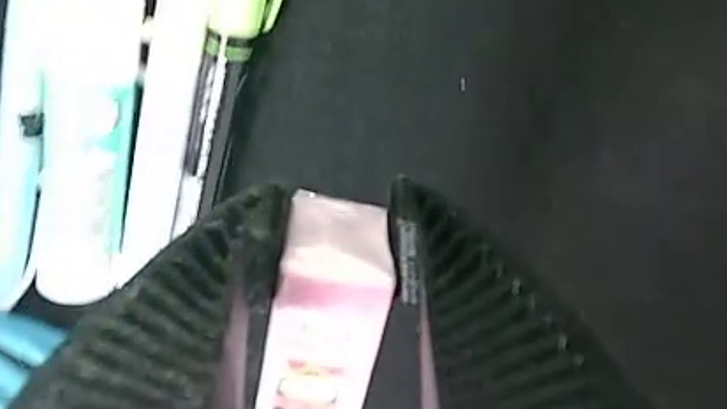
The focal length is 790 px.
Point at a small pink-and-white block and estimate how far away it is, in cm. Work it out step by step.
Location: (319, 367)
Edges: (265, 347), (372, 368)
Span in pixels = √((372 − 265)² + (368 − 347)²) = 109 px
Physical span ≈ 1.8 cm
Distance from the camera = focal length × physical span ÷ span in pixels = 790 × 1.8 ÷ 109 = 13.0 cm
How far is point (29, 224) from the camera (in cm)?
20.5
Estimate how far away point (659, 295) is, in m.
0.218
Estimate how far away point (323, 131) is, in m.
0.203
